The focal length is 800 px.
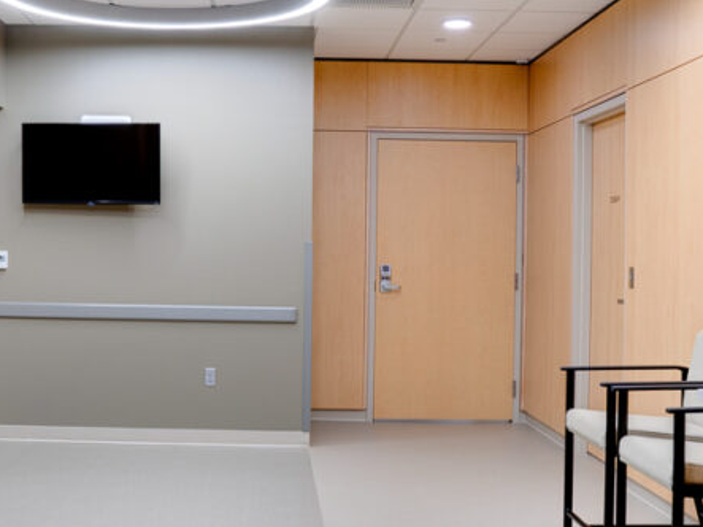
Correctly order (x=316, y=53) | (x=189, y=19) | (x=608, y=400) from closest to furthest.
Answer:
1. (x=608, y=400)
2. (x=189, y=19)
3. (x=316, y=53)

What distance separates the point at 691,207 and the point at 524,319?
8.06 ft

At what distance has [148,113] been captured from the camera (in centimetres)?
517

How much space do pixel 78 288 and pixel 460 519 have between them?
2801 millimetres

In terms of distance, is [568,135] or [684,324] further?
[568,135]

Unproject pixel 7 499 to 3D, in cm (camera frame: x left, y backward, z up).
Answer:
(173, -390, -119)

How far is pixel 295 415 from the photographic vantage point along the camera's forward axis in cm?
526

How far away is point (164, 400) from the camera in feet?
17.0

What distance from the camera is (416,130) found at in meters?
6.16

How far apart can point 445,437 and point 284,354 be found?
135 cm

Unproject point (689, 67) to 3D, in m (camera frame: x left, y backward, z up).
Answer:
(-1.57, -3.93, 0.92)

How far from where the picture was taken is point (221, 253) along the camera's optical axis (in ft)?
17.1

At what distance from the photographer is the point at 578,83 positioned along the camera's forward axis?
5267 millimetres

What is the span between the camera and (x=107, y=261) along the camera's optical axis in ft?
16.9

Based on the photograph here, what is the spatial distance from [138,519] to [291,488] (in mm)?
922

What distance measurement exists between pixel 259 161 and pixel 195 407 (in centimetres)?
167

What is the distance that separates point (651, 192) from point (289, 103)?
88.8 inches

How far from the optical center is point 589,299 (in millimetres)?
5310

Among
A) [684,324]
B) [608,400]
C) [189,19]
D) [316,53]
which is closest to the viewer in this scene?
[608,400]

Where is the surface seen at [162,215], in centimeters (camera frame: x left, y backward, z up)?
(124, -518, 32)

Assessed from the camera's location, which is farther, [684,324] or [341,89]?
[341,89]

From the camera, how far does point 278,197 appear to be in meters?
5.24

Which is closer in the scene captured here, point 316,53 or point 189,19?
point 189,19
